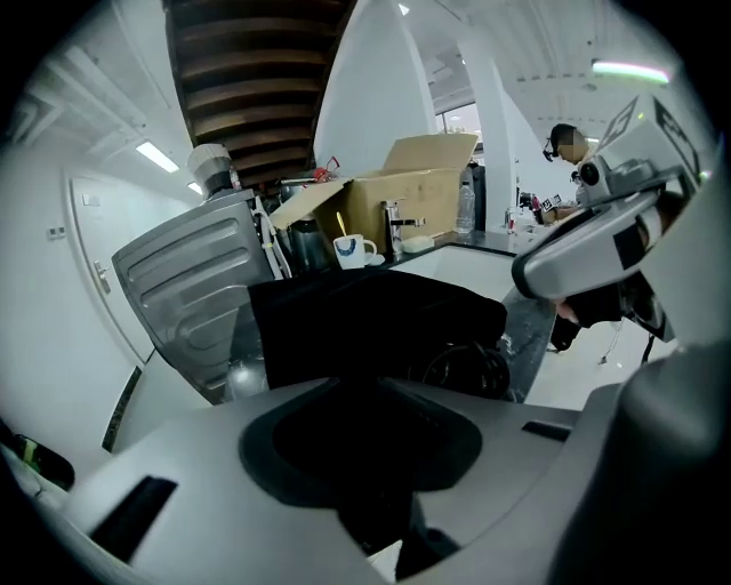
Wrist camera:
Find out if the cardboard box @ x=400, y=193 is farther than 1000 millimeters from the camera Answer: No.
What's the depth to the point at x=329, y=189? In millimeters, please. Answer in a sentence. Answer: It's 477 millimeters away.
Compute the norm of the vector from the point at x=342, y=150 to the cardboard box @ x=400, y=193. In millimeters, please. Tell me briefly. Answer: 1542 millimeters
